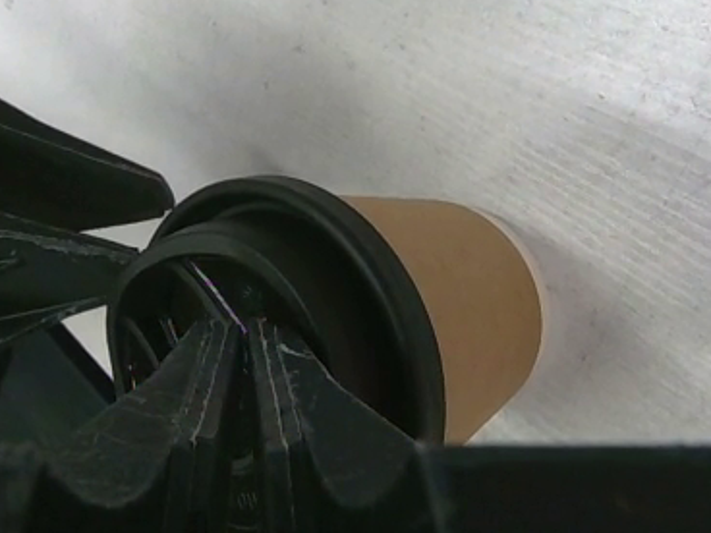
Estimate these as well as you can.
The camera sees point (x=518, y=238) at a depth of 9 in.
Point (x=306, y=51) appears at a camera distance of 10 in.
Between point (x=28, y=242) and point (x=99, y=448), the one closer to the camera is point (x=99, y=448).
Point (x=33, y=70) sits 15 in from the camera.
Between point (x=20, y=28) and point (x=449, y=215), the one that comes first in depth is point (x=449, y=215).
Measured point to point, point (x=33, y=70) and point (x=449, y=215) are 11 in apart.
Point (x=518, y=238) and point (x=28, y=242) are 5 in apart.
